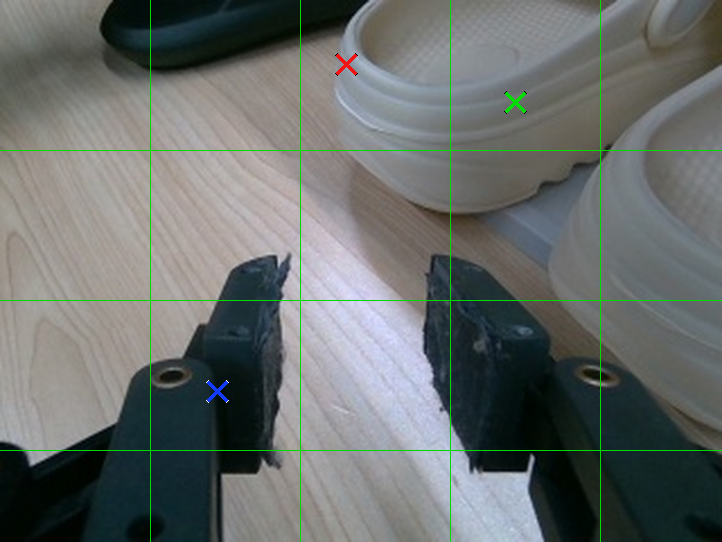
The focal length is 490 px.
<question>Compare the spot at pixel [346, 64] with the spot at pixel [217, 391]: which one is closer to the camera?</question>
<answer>The spot at pixel [217, 391]</answer>
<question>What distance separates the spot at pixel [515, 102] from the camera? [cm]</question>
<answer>Approx. 14.7 cm</answer>
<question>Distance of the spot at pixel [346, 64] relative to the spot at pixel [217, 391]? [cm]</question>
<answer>Approx. 12.5 cm</answer>
